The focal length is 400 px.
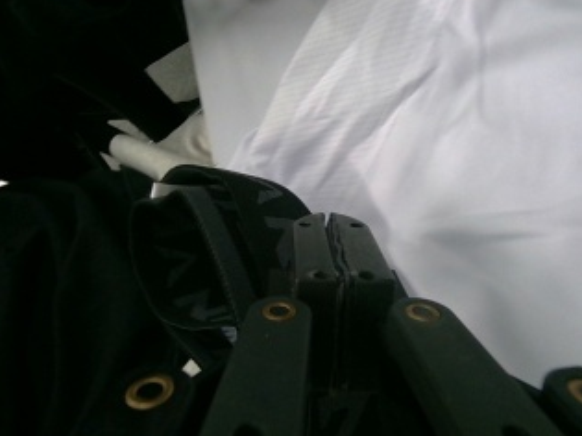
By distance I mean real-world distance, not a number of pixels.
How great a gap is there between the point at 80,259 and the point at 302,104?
0.656 ft

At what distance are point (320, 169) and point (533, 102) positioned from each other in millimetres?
83

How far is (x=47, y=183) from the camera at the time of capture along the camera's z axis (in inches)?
13.68

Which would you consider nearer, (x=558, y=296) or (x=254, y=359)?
(x=254, y=359)

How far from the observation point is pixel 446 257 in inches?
5.51

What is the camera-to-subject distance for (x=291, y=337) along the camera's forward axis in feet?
0.208

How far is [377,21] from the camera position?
0.483 feet

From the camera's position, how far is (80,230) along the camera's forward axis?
0.929 ft

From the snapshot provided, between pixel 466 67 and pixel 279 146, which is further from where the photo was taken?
pixel 279 146

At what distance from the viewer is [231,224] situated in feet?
0.389

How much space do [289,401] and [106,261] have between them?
25.5cm

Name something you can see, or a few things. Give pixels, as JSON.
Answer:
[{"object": "black band", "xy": [200, 252]}]

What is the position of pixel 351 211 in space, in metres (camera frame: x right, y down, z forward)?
(0.025, -0.003, 0.169)

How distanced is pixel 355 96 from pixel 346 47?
0.019 metres

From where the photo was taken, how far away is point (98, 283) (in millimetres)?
269

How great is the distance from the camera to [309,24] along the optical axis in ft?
0.718

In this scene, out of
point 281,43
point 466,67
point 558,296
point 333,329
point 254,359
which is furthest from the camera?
point 281,43

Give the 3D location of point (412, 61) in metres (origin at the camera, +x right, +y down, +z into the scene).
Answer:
(0.044, -0.057, 0.146)
